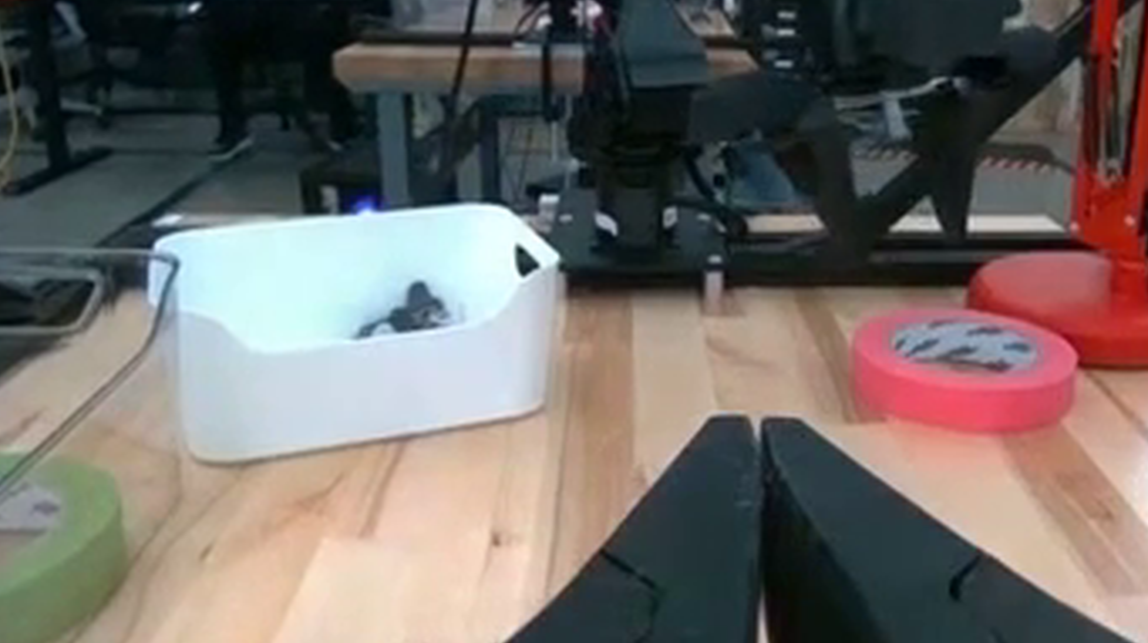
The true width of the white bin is 7 inches.
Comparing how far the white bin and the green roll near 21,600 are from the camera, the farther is the white bin.
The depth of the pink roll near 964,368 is 23 inches.
